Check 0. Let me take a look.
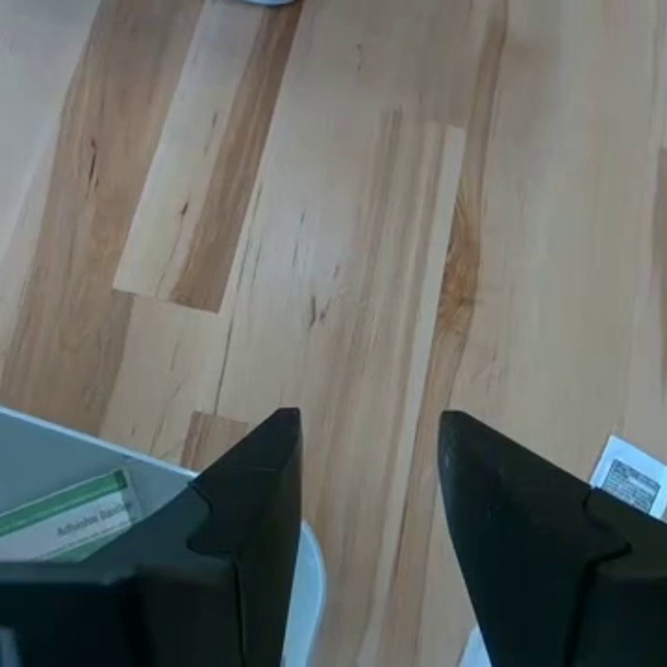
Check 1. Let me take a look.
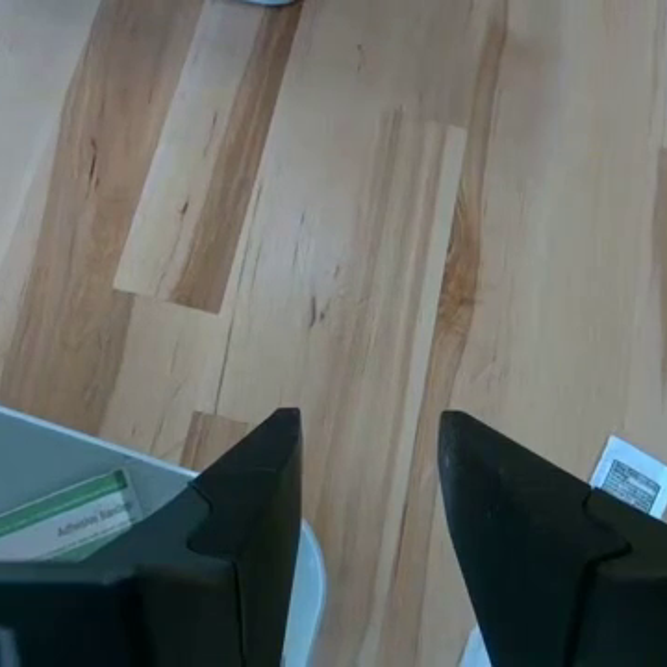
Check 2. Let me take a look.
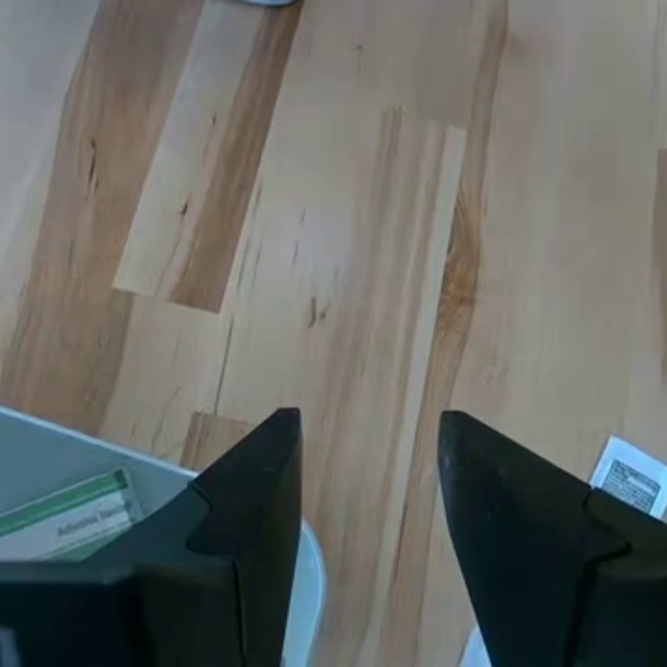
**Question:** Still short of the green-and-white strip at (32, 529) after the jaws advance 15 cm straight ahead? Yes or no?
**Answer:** no

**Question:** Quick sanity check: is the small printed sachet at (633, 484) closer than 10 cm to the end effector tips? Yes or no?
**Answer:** no

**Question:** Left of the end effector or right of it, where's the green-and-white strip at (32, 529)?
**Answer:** My answer: left.

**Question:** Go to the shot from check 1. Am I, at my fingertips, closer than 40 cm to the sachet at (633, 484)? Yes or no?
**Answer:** yes

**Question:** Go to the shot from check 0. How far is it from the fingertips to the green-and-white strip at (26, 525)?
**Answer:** Around 16.1 cm to the green-and-white strip at (26, 525).

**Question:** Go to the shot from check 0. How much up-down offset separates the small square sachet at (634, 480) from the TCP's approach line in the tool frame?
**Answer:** Approximately 8.3 cm down.

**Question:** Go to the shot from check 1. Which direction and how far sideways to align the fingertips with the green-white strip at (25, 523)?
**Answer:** It's 11.7 cm left.

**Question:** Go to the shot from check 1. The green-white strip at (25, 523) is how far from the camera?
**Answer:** 21.1 cm from the camera.

